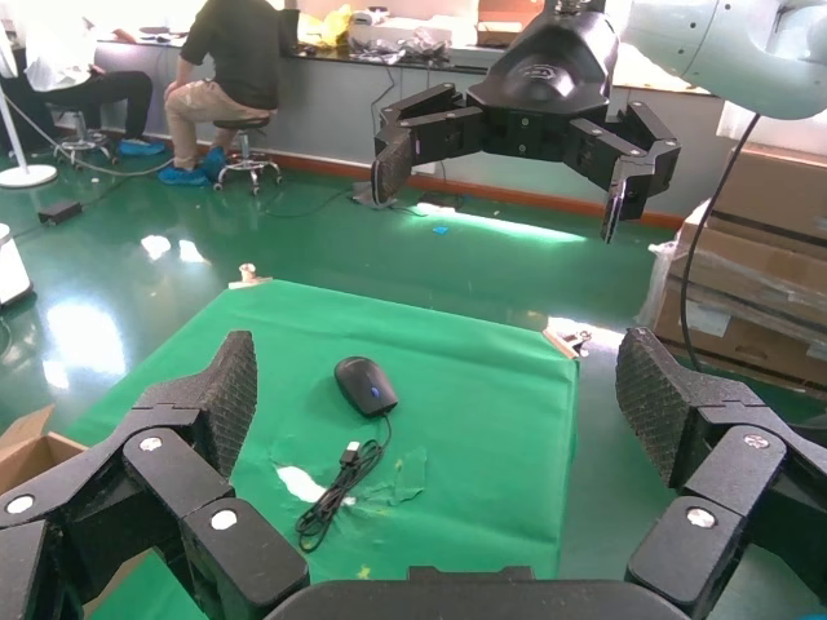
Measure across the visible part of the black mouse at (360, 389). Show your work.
Real size ≈ 5.9 cm
Edges: (346, 399), (385, 373)
Size in the image = √((385 − 346)² + (399 − 373)²) = 47 px
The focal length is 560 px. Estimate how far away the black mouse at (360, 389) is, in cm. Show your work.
Depth = focal length × real size / size in the image = 560 × 5.9 / 47 = 70.3 cm
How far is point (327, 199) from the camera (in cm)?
294.4
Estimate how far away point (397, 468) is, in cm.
62.3
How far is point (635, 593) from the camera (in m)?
0.07
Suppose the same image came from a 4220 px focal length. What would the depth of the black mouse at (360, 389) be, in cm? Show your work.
Depth = focal length × real size / size in the image = 4220 × 5.9 / 47 = 529.7 cm
